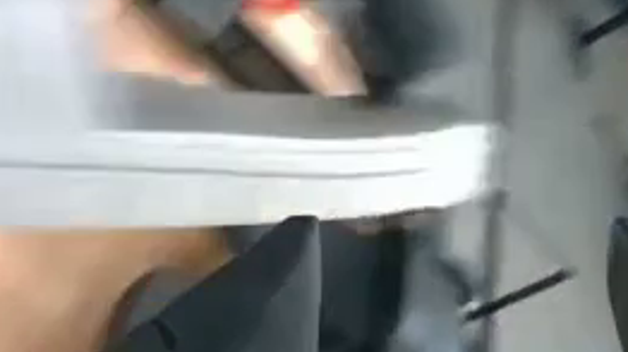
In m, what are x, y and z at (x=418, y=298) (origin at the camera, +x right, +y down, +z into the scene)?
(0.073, 0.083, 0.538)

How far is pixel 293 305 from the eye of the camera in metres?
0.088

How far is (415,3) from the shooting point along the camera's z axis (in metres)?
0.245

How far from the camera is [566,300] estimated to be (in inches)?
115.96

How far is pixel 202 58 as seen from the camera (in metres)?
0.660

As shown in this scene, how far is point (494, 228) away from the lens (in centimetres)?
279.2

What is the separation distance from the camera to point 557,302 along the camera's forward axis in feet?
9.445

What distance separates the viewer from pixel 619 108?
4513mm

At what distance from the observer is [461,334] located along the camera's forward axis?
572mm

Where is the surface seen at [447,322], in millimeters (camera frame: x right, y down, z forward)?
(96, 103, 556)

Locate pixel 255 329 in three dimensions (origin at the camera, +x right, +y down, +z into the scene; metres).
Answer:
(-0.005, 0.014, 0.075)

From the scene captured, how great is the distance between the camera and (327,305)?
519 mm
